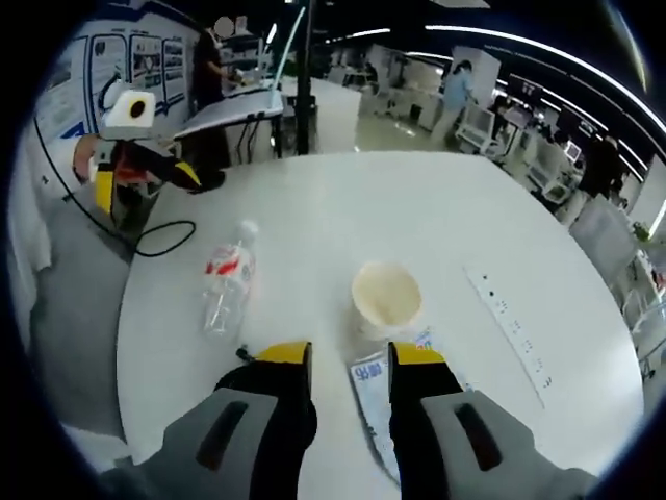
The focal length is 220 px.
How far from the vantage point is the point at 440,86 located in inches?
130.75

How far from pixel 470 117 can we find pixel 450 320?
2.939 metres

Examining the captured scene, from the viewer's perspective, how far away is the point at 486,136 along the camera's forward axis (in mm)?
2010

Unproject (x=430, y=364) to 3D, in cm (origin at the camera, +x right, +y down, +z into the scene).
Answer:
(3.5, 5.0, 7.5)

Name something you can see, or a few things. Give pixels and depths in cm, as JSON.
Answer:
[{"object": "paper cup", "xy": [386, 298], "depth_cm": 22.9}, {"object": "bottle", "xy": [228, 291], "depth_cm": 21.6}, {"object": "packet", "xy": [378, 402], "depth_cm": 18.1}]

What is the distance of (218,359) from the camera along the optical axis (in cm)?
19.9

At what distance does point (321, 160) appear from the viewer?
21.46 inches

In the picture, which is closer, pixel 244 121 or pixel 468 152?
pixel 244 121

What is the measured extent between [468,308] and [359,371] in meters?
0.186

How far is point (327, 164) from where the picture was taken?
21.06 inches

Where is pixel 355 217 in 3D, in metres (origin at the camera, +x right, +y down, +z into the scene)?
(0.018, -0.045, 0.394)

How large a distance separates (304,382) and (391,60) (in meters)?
5.403

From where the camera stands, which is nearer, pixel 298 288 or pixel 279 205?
pixel 298 288

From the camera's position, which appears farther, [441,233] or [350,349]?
[441,233]

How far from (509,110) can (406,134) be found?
173.8 centimetres

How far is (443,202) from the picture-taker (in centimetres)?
46.6

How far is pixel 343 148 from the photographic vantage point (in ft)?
6.350

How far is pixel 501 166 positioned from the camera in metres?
2.537
